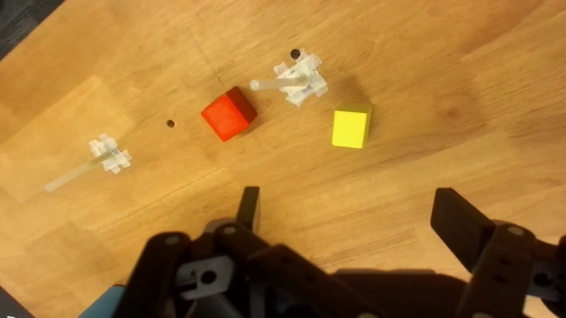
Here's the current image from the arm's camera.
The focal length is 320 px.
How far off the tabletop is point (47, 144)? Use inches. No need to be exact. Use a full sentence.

Measured up from the tabletop, point (47, 144) is at 0 inches.

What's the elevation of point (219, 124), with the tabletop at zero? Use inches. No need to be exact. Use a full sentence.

Measured up from the tabletop, point (219, 124) is at 1 inch.

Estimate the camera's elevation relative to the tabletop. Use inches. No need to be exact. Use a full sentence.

The lens's height over the tabletop is 12 inches.

